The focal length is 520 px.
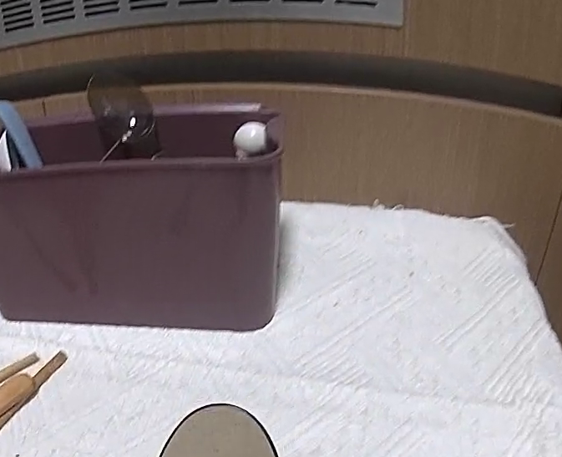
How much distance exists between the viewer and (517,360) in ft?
0.86

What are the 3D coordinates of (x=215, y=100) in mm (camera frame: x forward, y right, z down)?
(391, -48, -101)

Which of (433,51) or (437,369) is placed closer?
(437,369)

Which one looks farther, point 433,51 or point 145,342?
point 433,51

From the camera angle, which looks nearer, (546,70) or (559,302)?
(546,70)

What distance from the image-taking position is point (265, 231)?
0.25 metres

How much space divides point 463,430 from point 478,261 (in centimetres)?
15.4

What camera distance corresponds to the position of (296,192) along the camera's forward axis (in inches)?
16.52

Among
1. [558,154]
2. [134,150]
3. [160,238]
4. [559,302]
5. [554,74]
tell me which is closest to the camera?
[160,238]

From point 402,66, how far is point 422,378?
0.760 feet

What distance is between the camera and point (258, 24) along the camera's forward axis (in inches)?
14.11

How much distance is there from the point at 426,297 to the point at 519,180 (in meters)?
0.16

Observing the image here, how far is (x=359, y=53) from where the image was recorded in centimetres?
36.1

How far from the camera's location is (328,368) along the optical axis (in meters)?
0.26

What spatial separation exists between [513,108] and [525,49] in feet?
0.17

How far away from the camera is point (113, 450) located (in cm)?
20.9

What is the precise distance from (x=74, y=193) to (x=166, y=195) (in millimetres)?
47

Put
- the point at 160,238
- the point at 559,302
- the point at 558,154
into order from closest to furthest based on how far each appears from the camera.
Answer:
1. the point at 160,238
2. the point at 558,154
3. the point at 559,302

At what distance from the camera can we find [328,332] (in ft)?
0.93

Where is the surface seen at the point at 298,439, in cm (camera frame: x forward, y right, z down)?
(21.9, 0.9, 9.4)

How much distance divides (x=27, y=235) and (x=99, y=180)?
0.06 meters

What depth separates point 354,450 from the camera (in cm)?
21.3

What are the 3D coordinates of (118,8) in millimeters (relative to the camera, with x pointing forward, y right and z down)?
(355, -114, -174)
